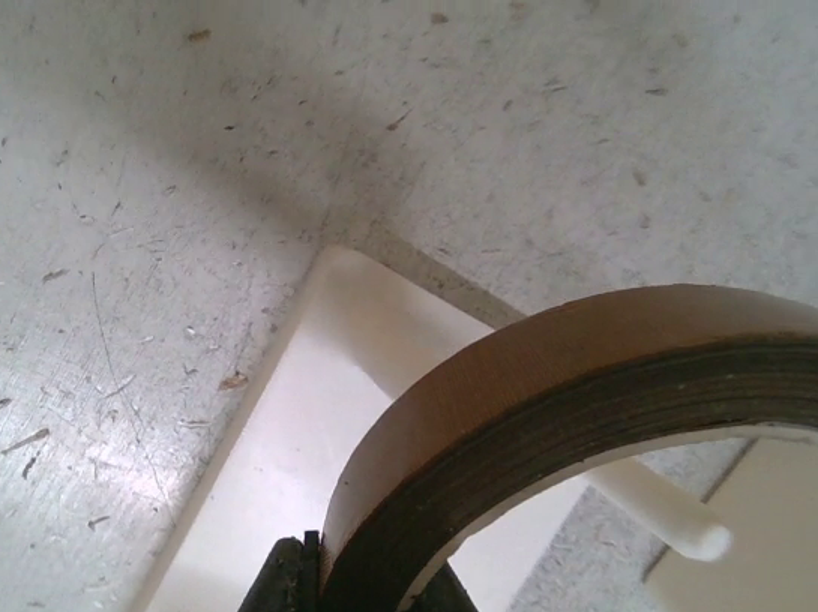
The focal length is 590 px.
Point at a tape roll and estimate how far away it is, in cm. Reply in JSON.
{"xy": [595, 381], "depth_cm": 6.3}
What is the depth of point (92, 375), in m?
0.161
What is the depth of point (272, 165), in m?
0.157
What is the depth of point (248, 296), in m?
0.166
